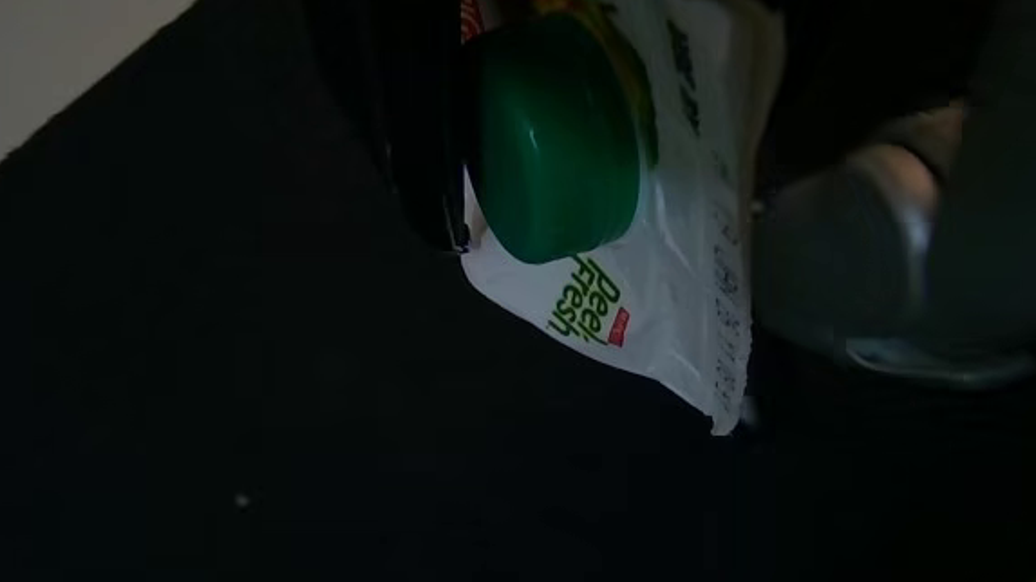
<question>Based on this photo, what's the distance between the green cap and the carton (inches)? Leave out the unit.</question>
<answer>0.5</answer>
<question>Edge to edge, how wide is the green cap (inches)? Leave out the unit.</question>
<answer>0.8</answer>
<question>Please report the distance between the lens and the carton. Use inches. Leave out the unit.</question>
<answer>3.1</answer>
